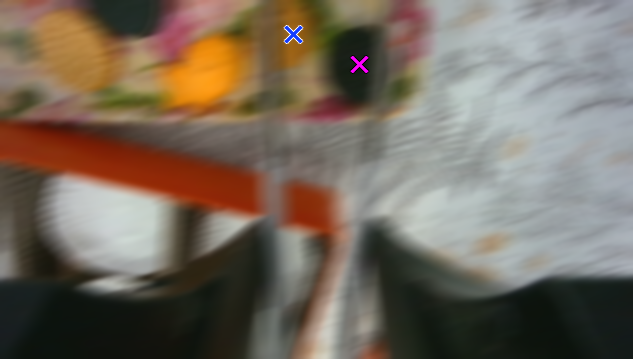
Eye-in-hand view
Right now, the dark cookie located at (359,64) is 106 mm from the gripper tips.
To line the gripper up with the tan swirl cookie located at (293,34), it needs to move 15 mm to the left.
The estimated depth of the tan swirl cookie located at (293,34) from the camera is 193 mm.
